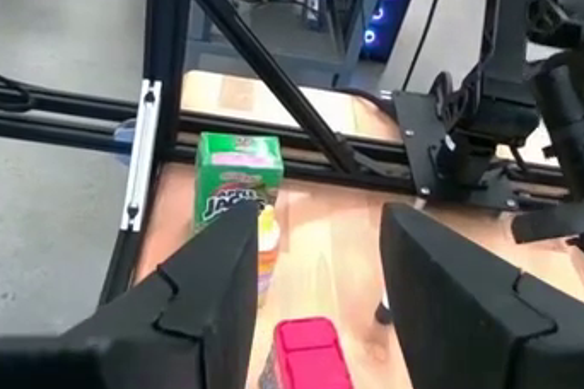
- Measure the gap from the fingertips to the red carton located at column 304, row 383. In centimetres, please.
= 31.1
